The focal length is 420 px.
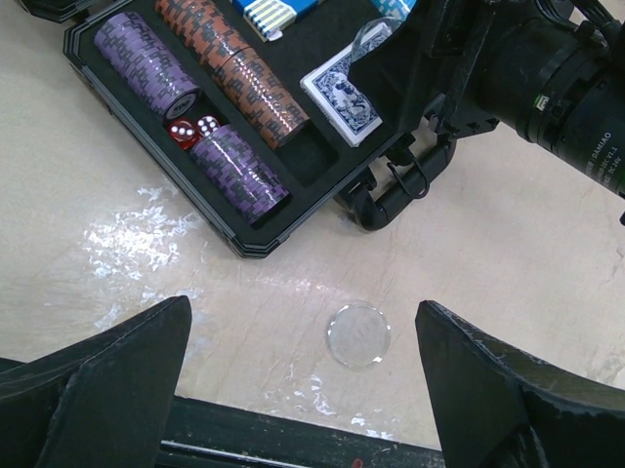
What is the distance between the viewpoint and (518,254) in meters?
0.44

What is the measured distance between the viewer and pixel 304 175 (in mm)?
338

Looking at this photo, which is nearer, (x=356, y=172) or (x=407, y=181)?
(x=356, y=172)

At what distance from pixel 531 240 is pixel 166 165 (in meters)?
0.38

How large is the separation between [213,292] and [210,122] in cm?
13.7

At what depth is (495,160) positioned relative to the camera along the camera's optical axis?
0.45 metres

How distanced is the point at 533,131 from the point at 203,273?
0.858 ft

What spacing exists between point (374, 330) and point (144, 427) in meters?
0.29

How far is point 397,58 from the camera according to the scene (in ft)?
0.88

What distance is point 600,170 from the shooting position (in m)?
0.20

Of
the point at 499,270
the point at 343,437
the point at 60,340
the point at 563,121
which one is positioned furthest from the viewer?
the point at 499,270

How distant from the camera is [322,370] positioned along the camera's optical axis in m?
0.37

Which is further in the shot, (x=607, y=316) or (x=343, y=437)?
(x=607, y=316)

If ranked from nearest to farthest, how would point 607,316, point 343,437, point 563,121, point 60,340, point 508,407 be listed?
point 508,407 → point 563,121 → point 60,340 → point 343,437 → point 607,316

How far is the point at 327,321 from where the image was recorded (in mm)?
377

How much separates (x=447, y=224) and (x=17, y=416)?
0.40 meters

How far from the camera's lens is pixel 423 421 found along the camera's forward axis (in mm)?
393

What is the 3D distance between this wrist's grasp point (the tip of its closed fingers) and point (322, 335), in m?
0.24

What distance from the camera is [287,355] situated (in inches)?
14.36

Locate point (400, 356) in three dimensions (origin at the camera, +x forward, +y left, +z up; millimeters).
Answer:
(393, -83, -115)

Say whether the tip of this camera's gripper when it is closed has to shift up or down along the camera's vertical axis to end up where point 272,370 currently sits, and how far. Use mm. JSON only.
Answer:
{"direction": "down", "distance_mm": 92}

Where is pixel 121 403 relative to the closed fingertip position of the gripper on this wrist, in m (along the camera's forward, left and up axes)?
(-0.051, 0.040, -0.014)

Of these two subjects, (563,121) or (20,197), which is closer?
(563,121)

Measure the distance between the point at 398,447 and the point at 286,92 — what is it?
328 mm

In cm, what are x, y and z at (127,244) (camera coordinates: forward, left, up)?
(33.8, 14.7, -0.8)

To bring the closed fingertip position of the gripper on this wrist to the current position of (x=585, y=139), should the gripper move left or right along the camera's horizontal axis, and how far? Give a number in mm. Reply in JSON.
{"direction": "right", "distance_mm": 134}

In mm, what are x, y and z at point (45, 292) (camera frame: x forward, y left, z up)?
(320, 201, -44)
